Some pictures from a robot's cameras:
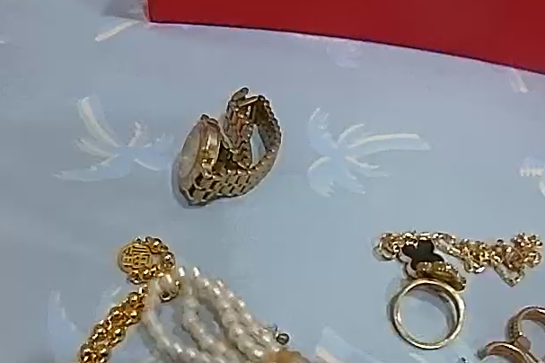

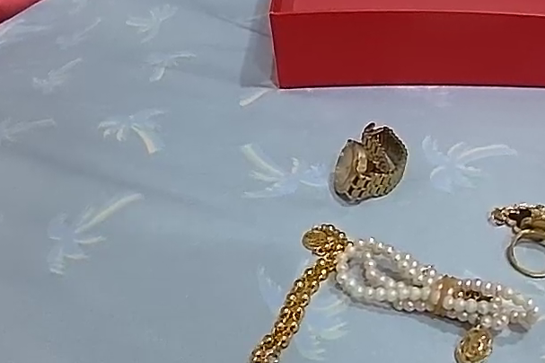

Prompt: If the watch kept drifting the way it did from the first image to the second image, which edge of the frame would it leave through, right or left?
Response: Right.

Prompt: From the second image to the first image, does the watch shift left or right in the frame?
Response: Left.

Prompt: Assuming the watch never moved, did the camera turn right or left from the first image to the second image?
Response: Left.

